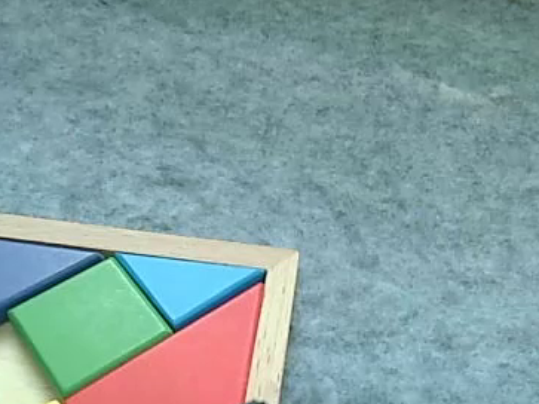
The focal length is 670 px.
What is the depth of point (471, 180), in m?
0.251
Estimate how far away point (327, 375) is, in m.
0.201
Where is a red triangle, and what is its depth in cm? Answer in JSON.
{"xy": [183, 383], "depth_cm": 18.6}
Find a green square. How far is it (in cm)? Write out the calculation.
Position in the image: (83, 326)
Edge pixels: (36, 354), (141, 291)
Apparent size = sqrt((141 - 36)**2 + (354 - 291)**2) = 122 px
Real size ~ 3.4 cm
Depth = focal length * real size / apparent size = 670 * 3.4 / 122 = 18.7 cm
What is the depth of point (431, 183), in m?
0.249
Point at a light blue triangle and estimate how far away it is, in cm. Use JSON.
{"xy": [186, 288], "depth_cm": 20.4}
